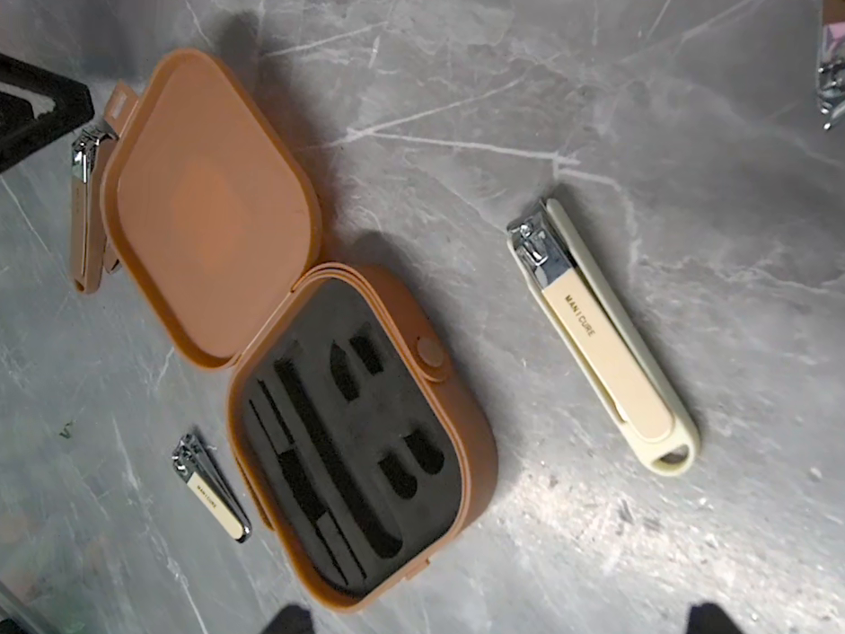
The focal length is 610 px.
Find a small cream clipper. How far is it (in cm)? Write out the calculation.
Location: (576, 298)
Edge pixels: (576, 359), (633, 324)
Size in pixels = √((633 − 576)² + (359 − 324)²) = 67 px
Real size ≈ 1.9 cm
Depth = focal length × real size ÷ size in pixels = 610 × 1.9 ÷ 67 = 17.3 cm
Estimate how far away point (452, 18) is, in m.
0.209
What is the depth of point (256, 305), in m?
0.249
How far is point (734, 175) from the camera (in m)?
0.168
